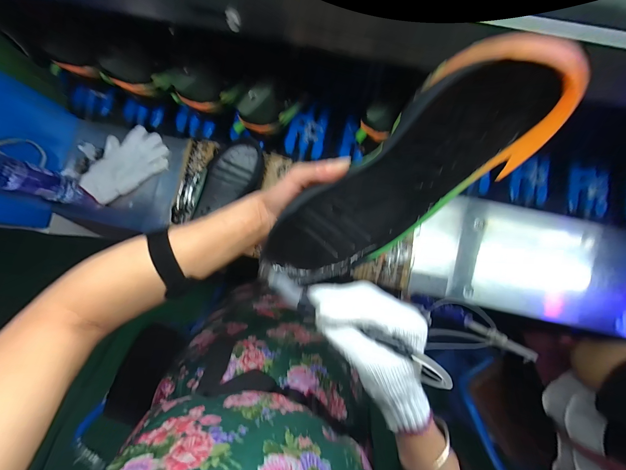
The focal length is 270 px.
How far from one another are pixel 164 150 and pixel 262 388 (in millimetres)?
591

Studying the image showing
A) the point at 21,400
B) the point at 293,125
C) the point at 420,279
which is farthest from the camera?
the point at 293,125

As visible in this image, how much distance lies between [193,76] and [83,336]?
0.521m

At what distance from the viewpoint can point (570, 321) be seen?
110.9 cm

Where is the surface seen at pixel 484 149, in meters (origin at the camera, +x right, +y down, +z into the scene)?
(0.144, -0.072, 0.226)

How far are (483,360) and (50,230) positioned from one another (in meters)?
1.251

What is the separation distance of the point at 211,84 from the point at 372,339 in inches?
23.83

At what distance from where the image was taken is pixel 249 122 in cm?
56.7

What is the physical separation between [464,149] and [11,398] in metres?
0.383

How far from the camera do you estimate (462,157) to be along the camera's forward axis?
23.4cm

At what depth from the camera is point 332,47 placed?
0.600 m

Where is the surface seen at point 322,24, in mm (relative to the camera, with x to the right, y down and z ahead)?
(20, -448, 574)

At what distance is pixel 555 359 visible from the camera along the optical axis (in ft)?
2.177

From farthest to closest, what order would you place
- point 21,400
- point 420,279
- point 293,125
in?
point 293,125 → point 420,279 → point 21,400

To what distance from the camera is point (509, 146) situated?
0.216 m

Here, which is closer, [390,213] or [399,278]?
[390,213]

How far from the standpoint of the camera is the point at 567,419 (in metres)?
0.577

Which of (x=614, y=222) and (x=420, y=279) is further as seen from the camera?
(x=614, y=222)

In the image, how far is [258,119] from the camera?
575mm

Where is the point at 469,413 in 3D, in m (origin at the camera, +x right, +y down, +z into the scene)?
(0.438, 0.499, 0.752)

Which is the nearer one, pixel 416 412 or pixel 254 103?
pixel 416 412

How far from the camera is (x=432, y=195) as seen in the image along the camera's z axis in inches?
9.97

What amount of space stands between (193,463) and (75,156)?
760 millimetres
